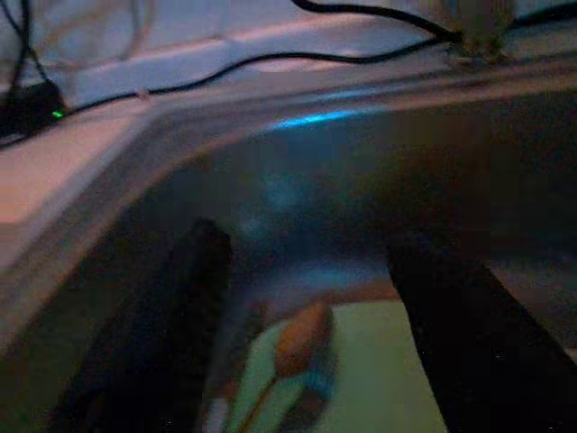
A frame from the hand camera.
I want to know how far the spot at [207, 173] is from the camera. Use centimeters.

about 26.7 centimeters

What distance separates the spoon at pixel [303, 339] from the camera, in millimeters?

about 288 millimeters

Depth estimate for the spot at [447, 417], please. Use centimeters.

about 6.9 centimeters

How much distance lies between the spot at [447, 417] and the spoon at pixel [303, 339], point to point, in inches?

about 9.0 inches

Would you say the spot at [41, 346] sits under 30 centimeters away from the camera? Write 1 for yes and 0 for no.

1

